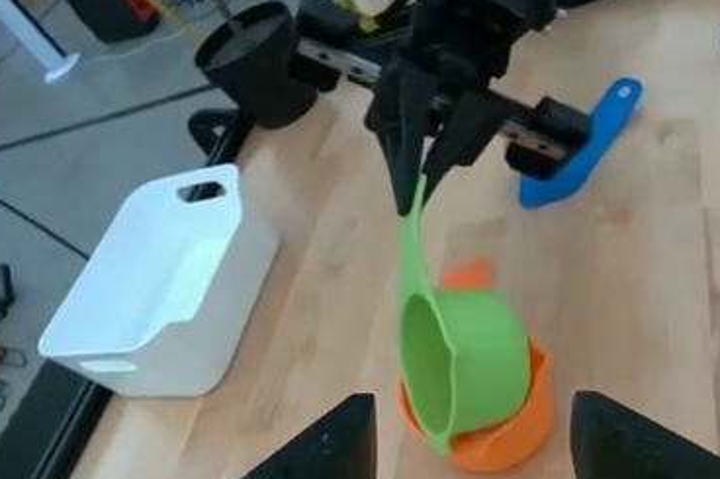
To aim at the orange cup at 486,436, where should the TCP go, across and up or down? Give it in m.
=> right 0.025 / down 0.118
By how much should the gripper move forward to bring its tips level with the green cup at 460,360? Give it in m.
=> 0.188
how far left-right is the handle at 413,235 relative to the hand
Give it in m.
=> left 0.013
